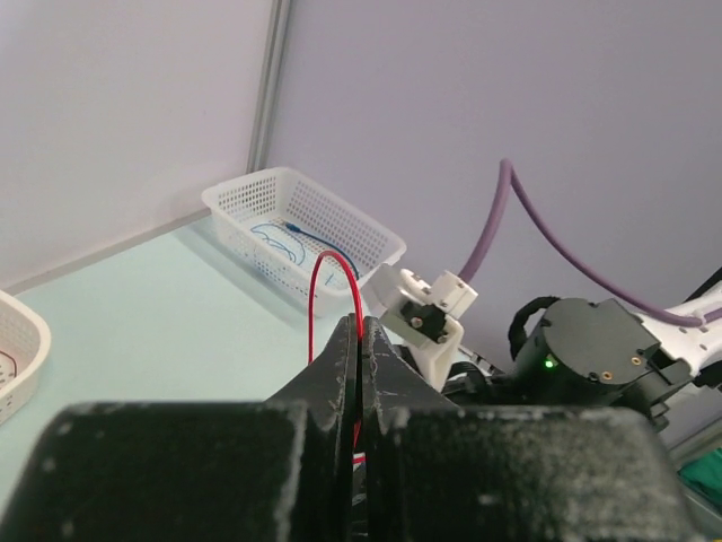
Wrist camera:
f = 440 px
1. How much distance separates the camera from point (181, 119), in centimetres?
78.3 centimetres from the camera.
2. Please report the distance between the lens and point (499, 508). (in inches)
Approximately 1.1 inches.
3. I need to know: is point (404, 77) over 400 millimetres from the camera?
yes
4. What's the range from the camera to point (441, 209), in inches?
I'd say 33.3 inches.
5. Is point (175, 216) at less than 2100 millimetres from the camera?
yes
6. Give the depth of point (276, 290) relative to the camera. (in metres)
About 0.831 metres.
